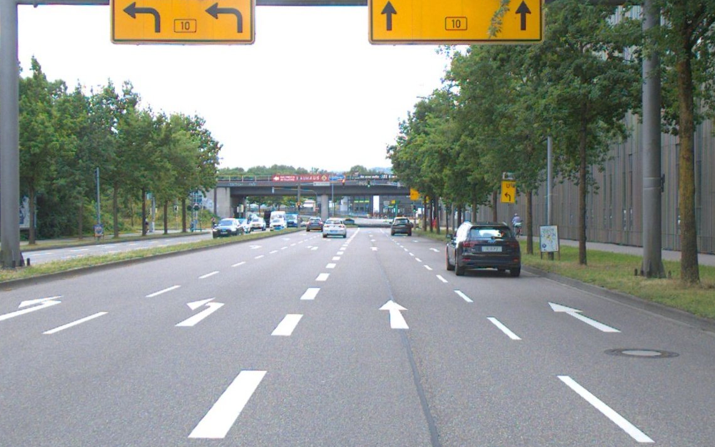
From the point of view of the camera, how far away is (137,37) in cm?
2286

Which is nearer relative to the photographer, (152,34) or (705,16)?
(705,16)

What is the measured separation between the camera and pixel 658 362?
1085cm

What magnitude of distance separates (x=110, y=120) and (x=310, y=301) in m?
63.9

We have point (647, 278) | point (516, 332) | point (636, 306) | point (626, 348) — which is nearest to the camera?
point (626, 348)

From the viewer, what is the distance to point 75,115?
68834mm

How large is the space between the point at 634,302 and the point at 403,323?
5.93 meters

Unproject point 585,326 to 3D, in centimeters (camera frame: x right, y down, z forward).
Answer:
(330, 142, 1451)

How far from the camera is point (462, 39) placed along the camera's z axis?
899 inches

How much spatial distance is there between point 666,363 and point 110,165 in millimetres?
64249

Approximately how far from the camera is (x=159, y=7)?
899 inches

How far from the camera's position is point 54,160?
224 feet

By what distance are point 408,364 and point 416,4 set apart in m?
13.7

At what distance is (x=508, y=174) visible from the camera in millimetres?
42415

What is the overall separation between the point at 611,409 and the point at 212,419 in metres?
3.18

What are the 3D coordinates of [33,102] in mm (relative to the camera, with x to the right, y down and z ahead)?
(-19169, -6805, 60258)

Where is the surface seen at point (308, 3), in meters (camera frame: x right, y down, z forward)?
(-1.11, -4.79, 22.98)

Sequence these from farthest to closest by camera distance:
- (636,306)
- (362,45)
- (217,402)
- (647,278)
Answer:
(362,45) > (647,278) > (636,306) > (217,402)

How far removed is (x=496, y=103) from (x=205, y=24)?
2073 centimetres

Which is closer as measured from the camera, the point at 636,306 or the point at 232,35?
the point at 636,306

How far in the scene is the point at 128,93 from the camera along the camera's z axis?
80041 mm

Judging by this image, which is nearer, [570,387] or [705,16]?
[570,387]

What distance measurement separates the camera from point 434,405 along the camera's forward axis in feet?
26.9
